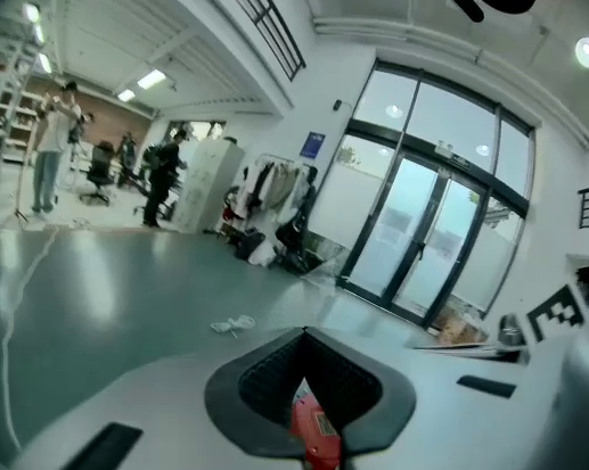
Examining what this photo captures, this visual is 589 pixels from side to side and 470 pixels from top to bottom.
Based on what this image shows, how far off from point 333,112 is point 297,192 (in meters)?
1.58

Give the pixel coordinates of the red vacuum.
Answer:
(316, 434)

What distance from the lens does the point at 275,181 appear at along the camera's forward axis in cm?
244.7

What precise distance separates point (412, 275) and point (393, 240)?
0.66 metres

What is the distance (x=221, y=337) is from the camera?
2.934 feet

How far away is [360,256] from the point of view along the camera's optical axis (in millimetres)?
2662

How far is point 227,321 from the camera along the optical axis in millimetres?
1043

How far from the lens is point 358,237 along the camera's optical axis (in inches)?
105.24

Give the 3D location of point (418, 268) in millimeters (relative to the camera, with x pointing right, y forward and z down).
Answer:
(1957, 2319, 506)

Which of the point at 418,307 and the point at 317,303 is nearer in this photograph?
the point at 317,303

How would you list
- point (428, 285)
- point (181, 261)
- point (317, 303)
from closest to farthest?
point (181, 261) < point (317, 303) < point (428, 285)

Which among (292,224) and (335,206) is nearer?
(292,224)

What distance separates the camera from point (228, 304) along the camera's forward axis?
123.0 centimetres

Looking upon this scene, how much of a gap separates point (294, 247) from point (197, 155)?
8.325 feet

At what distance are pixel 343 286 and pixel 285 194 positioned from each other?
5.703 ft

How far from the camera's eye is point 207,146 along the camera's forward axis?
282.8cm

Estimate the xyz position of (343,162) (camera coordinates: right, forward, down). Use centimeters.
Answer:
(82.3, 277.3, -125.5)

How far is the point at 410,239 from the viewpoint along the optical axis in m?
2.38
